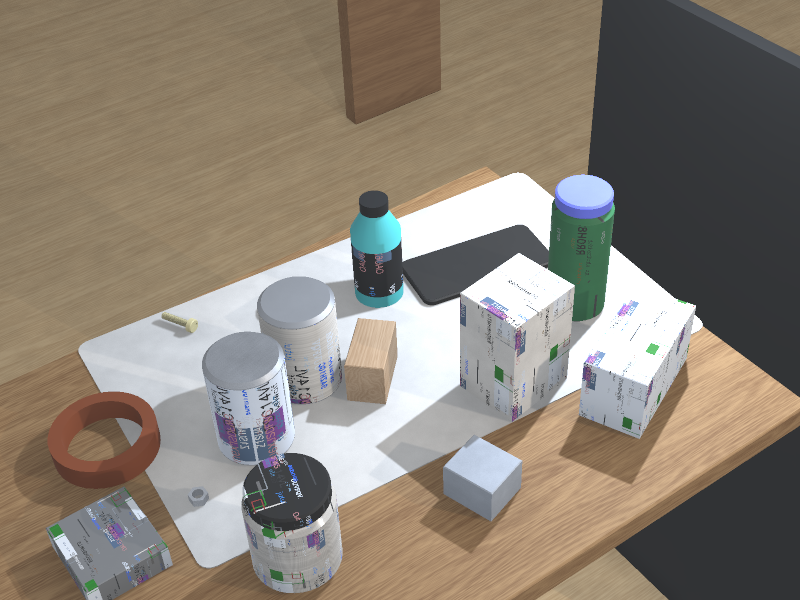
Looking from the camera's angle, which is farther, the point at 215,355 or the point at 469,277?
the point at 469,277

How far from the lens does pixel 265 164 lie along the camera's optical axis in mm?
2845

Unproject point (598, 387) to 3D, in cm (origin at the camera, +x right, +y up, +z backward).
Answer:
(18.5, -8.2, -108.3)

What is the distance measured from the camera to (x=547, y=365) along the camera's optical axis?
1.114 metres

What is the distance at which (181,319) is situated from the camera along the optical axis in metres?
1.228

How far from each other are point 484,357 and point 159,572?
1.158 ft

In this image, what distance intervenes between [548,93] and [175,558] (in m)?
2.246

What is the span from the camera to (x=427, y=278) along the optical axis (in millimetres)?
1269

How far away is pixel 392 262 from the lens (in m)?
1.213

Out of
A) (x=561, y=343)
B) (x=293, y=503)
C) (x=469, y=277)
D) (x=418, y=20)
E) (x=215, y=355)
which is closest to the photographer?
(x=293, y=503)

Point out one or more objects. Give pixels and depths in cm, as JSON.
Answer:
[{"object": "box", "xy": [515, 335], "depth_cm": 104.1}, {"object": "bolt", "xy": [188, 324], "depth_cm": 121.9}]

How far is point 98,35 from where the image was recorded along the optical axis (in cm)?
336.4

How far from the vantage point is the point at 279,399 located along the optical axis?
1049 millimetres

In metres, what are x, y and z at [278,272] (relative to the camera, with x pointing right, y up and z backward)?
(-0.136, 0.031, -1.298)

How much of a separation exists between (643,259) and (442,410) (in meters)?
0.543

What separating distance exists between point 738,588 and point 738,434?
27.26 inches

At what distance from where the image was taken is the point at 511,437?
1.105m

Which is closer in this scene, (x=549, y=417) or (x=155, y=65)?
(x=549, y=417)
